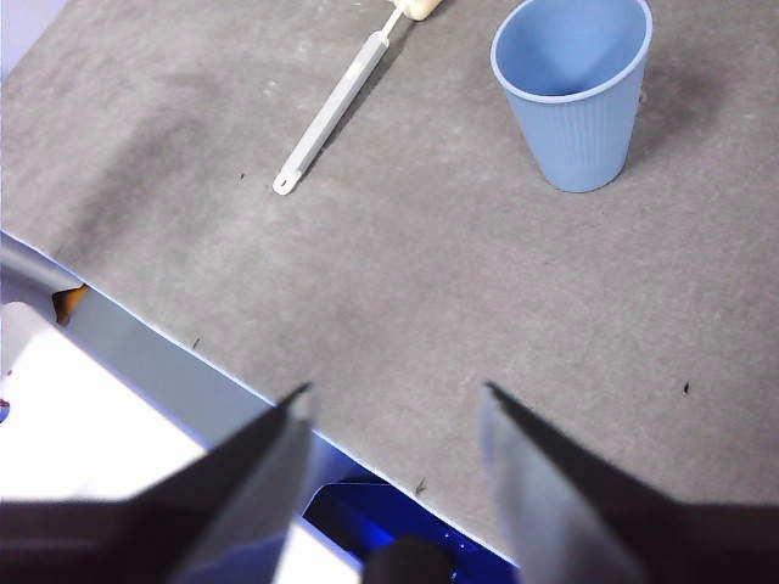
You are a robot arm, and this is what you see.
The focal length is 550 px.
Camera-to-cup brush at [336, 110] range?
(A) 76.4 centimeters
(B) 47.7 centimeters
Answer: (B) 47.7 centimeters
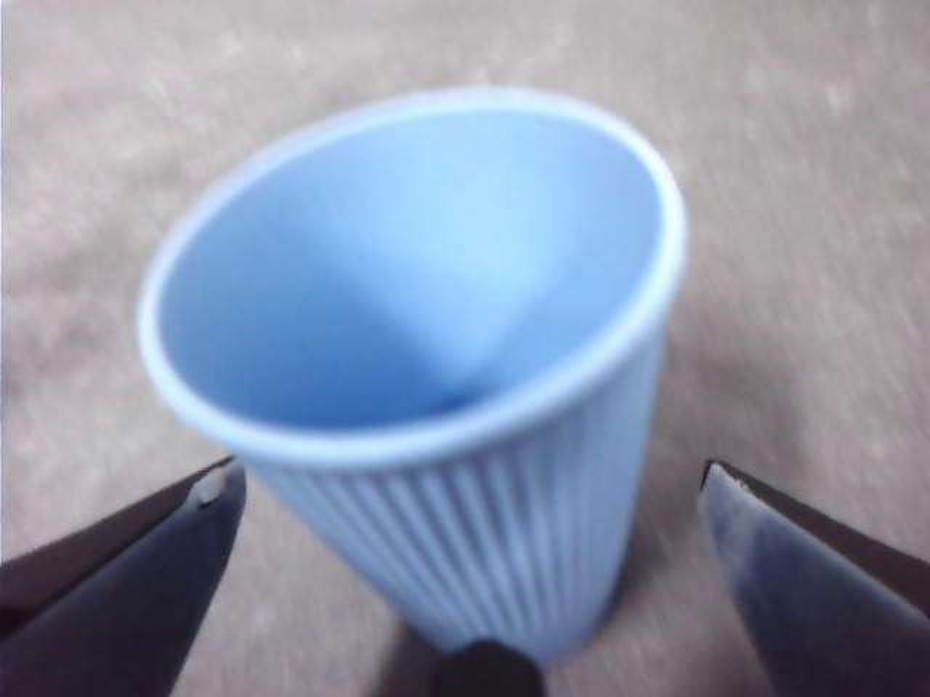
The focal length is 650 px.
Camera-to-cup at [436, 365] range?
(A) 16.5 centimeters
(B) 27.3 centimeters
(C) 45.1 centimeters
Answer: (A) 16.5 centimeters
